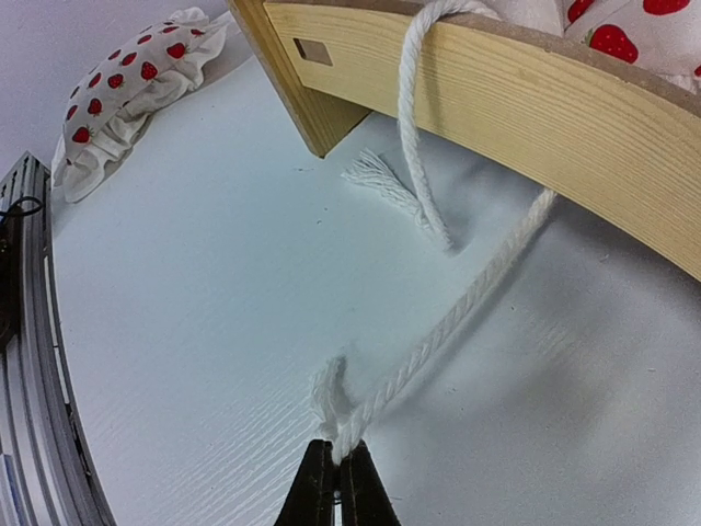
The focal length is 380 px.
From the viewpoint of this photo, the surface at (138, 276) is 22.6 cm away.
Along the camera's viewing axis, the surface at (445, 470) is 12.7 cm out.
The vector from the surface at (656, 332) to the surface at (138, 276) has a length of 29.0 cm.
